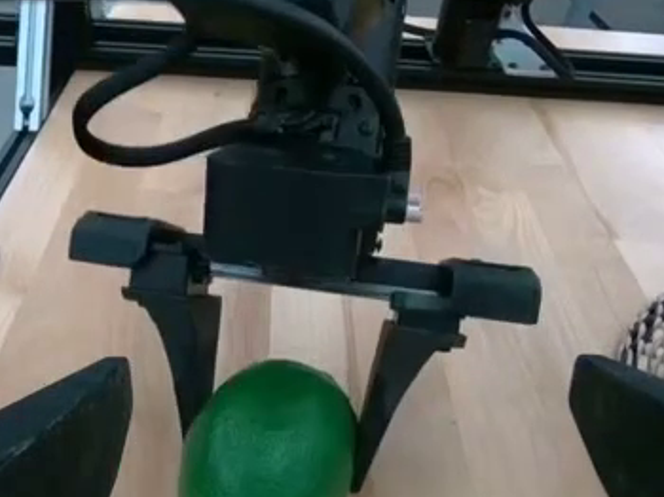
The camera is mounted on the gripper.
(1) Operator check: the lime @ 268,461 left or right of TCP?
Solution: left
(2) How much approach distance remains between the fingertips and the lime @ 268,461? No need to be exact.
Solution: 0.09 metres
(3) In the gripper's frame of reference, is the lime @ 268,461 up or down from the jaws' axis, and how much? No need to be exact.
Solution: 0.09 metres down
